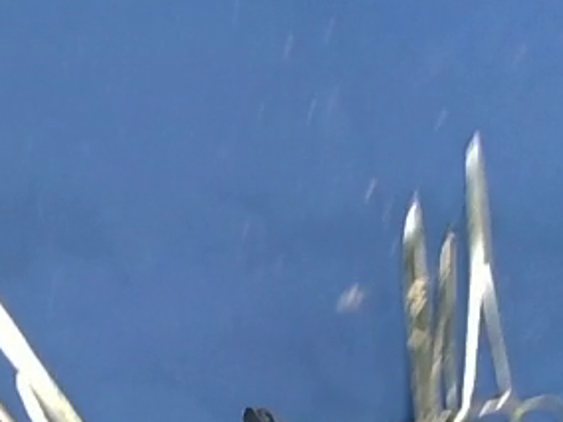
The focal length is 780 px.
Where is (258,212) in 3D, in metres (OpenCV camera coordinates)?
(-0.011, 0.001, 0.348)

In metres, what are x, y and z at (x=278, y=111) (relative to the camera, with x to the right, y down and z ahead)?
(-0.002, -0.043, 0.350)

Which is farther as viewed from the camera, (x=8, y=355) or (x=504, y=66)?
(x=504, y=66)

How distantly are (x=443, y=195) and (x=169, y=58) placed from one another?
138mm

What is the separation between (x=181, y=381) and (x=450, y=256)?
0.449 feet

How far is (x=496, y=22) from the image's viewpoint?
1.228ft

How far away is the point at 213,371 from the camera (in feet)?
1.132

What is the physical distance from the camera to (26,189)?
0.323 m

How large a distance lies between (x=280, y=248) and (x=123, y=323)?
0.078 metres

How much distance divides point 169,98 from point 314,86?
64 millimetres

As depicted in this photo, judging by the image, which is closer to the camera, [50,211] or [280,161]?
[50,211]

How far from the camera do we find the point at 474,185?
0.373 metres

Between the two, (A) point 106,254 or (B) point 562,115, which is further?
(B) point 562,115

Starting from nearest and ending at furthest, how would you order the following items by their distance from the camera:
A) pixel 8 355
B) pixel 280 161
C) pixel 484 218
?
1. pixel 8 355
2. pixel 280 161
3. pixel 484 218

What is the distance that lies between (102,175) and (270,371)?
117 millimetres

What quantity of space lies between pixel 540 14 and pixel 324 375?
0.625 feet

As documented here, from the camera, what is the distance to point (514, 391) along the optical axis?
1.249 ft

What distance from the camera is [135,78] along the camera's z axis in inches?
13.16

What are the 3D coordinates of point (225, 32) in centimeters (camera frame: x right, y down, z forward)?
(-2.5, -7.7, 34.3)

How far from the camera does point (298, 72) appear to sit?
352 mm

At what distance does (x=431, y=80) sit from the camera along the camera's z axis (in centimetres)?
36.7

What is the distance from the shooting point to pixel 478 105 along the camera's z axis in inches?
14.67

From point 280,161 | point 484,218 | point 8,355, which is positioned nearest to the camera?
point 8,355
